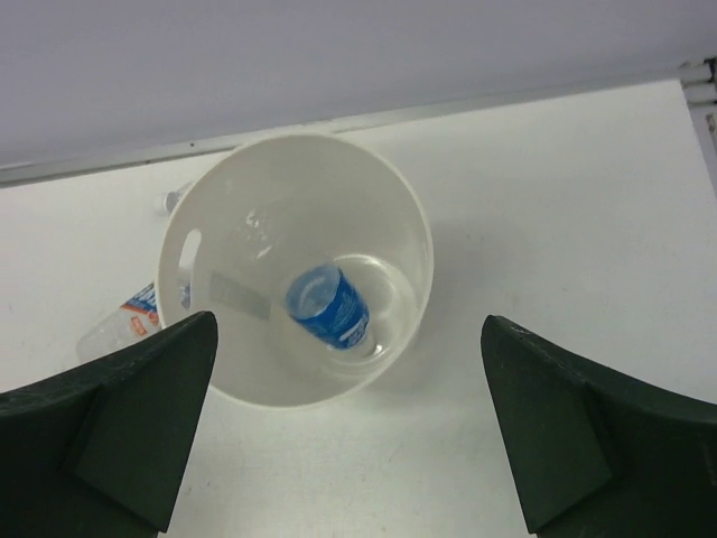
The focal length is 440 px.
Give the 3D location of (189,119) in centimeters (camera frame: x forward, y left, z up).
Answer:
(59.5, 22.6, 20.1)

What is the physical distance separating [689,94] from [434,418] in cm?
48.3

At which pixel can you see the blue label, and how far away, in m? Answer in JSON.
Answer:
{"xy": [331, 307], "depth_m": 0.410}

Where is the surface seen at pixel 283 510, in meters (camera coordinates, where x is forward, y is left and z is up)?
(0.480, 0.079, -0.267)

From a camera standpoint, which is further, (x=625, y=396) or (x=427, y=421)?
(x=427, y=421)

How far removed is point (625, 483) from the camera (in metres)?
0.071

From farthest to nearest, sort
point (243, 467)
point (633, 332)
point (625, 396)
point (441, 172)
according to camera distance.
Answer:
point (441, 172)
point (243, 467)
point (633, 332)
point (625, 396)

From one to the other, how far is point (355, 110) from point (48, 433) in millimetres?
584

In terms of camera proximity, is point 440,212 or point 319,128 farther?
point 319,128

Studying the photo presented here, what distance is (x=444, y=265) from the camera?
517 mm

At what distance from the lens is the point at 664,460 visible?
0.062 meters

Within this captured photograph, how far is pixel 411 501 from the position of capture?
0.460 meters

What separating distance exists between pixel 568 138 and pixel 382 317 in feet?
1.022

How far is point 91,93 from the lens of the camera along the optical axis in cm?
53.2

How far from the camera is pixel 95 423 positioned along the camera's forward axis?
0.261 ft

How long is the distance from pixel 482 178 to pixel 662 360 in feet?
0.900

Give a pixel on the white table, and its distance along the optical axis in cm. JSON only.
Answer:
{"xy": [560, 202], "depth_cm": 51.0}

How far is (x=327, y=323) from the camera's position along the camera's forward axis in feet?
1.365

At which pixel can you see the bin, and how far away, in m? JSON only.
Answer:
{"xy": [259, 202], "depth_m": 0.364}

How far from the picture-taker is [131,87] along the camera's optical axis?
0.526 meters
